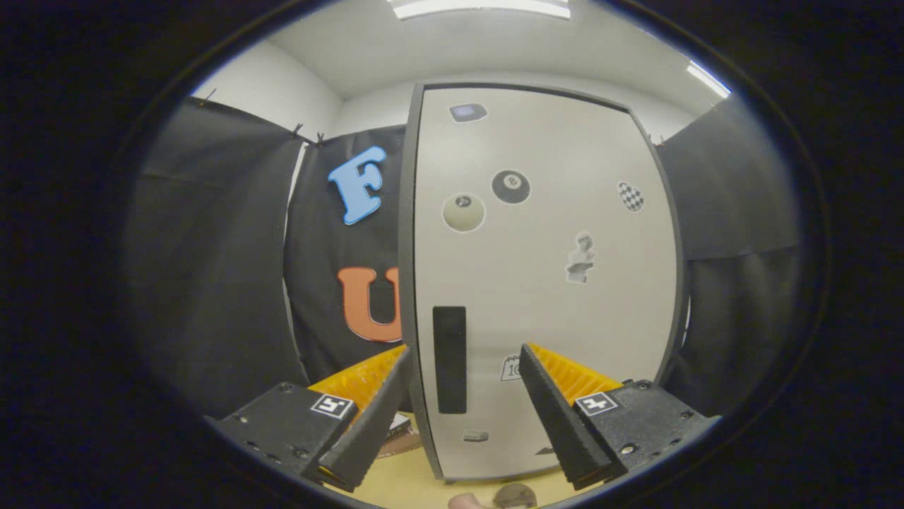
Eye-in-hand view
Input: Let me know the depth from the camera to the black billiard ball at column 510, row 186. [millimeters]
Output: 238 mm
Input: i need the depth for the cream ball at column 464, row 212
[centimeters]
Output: 24.0 cm
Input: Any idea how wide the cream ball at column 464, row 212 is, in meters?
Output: 0.046 m
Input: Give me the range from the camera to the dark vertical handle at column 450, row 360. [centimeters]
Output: 23.1 cm
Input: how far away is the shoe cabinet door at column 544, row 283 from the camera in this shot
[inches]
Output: 9.2 in
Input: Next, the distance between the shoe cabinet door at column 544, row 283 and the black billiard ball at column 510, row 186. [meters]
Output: 0.126 m
